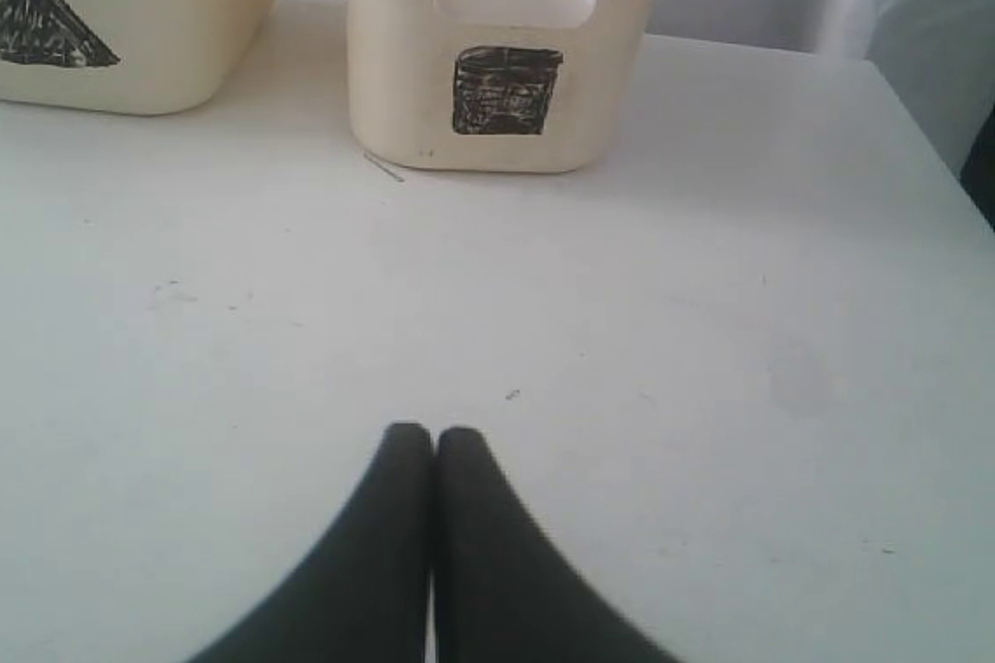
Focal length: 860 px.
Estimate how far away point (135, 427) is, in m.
0.339
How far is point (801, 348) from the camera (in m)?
0.395
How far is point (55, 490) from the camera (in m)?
0.314
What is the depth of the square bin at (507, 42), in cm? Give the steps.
Physical span ≈ 15.9 cm
Edge pixels: (347, 20), (646, 20)
Span in the image = 646 - 347 = 299 px
Distance = focal length · physical span / span in the image = 860 · 15.9 / 299 = 45.7 cm
